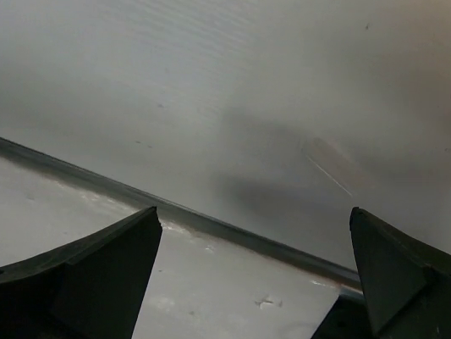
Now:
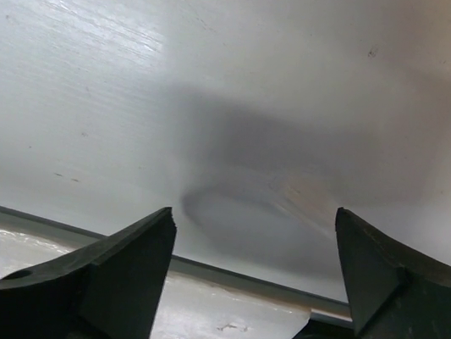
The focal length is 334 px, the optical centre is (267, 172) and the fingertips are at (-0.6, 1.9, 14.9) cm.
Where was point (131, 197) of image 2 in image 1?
[189, 161]
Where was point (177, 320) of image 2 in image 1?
[215, 293]
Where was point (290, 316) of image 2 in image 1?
[321, 290]
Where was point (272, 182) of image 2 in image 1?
[305, 148]
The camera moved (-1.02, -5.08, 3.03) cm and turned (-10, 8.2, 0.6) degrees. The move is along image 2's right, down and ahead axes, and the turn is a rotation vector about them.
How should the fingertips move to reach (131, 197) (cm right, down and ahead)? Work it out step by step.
Same point in image 1: (189, 161)
Lens distortion: small
Corrected for the turn = (189, 161) rotated by (10, -8.2, -0.6) degrees = (134, 101)
Disparity in y = 101 − 197 = -96 px
Pixels from centre = 101 − 172 = -71 px
Depth = (focal length × move down − pixels from centre × move ahead) ÷ disparity = (334 × (-5.08) − (-71) × 3.03) ÷ (-96) = (-1696.72 − (-215.13)) ÷ (-96) = -1481.59 ÷ (-96) = 15.4 cm
Right of the camera = (x − centre x) × depth ÷ focal length = (131 − 267) × 15.4 ÷ 334 = -6.3 cm
Down from the camera = (y − centre y) × depth ÷ focal length = (197 − 172) × 15.4 ÷ 334 = 1.2 cm
From the fingertips = (right, down, depth) − fingertips = (-6.3, 1.2, 15.4) − (-0.6, 1.9, 14.9) = (-5.7, -0.7, 0.5) cm
Would closing now pinch that exact spot? no
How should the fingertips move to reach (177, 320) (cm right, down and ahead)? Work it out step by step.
Same point in image 1: (215, 293)
Lens distortion: small
Corrected for the turn = (215, 293) rotated by (10, -8.2, -0.6) degrees = (169, 234)
Disparity in y = 234 − 320 = -86 px
Pixels from centre = 234 − 172 = 62 px
Depth = (focal length × move down − pixels from centre × move ahead) ÷ disparity = (334 × (-5.08) − 62 × 3.03) ÷ (-86) = (-1696.72 − 187.86) ÷ (-86) = -1884.58 ÷ (-86) = 21.9 cm
Right of the camera = (x − centre x) × depth ÷ focal length = (177 − 267) × 21.9 ÷ 334 = -5.9 cm
Down from the camera = (y − centre y) × depth ÷ focal length = (320 − 172) × 21.9 ÷ 334 = 9.7 cm
From the fingertips = (right, down, depth) − fingertips = (-5.9, 9.7, 21.9) − (-0.6, 1.9, 14.9) = (-5.3, 7.8, 7.0) cm
Would closing now pinch that exact spot? no
